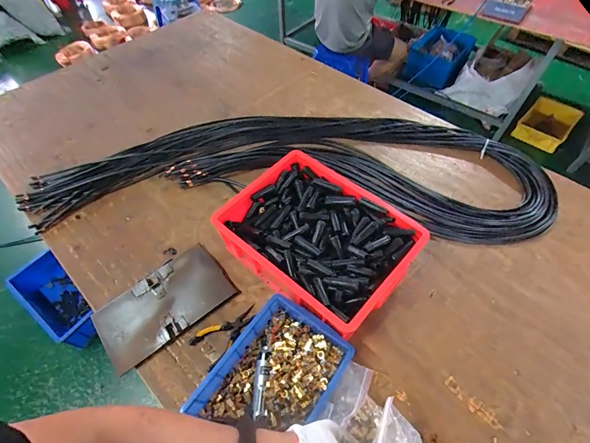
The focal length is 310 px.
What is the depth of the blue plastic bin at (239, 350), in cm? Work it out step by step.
Edges: (282, 295), (186, 414)
True size ≈ 31.3 cm
Size in the image = √((282 - 186)² + (414 - 295)²) = 153 px
Distance from the camera = focal length · true size / size in the image = 310 · 31.3 / 153 = 63.4 cm
